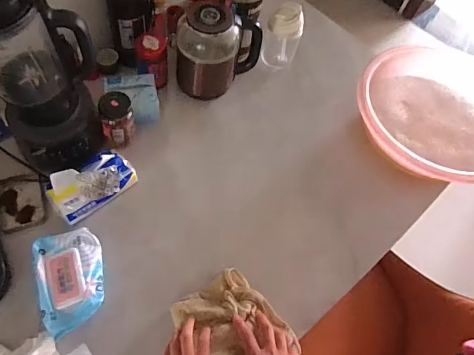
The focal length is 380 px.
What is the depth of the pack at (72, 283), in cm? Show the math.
Edges: (45, 236), (59, 338)
Physical size ≈ 18.4 cm
Size in the image = sqrt((59 - 45)^2 + (338 - 236)^2) = 103 px
Distance = focal length * physical size / size in the image = 380 * 18.4 / 103 = 67.9 cm
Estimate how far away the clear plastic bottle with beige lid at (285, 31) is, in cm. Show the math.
Edges: (289, 1), (277, 68)
Physical size ≈ 17.1 cm
Size in the image = sqrt((289 - 277)^2 + (68 - 1)^2) = 68 px
Distance = focal length * physical size / size in the image = 380 * 17.1 / 68 = 95.6 cm
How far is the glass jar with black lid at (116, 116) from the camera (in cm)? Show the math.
Edges: (111, 91), (122, 147)
Physical size ≈ 12.2 cm
Size in the image = sqrt((122 - 111)^2 + (147 - 91)^2) = 57 px
Distance = focal length * physical size / size in the image = 380 * 12.2 / 57 = 81.3 cm
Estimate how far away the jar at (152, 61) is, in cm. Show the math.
Edges: (156, 35), (156, 88)
Physical size ≈ 12.6 cm
Size in the image = 88 - 35 = 53 px
Distance = focal length * physical size / size in the image = 380 * 12.6 / 53 = 90.3 cm
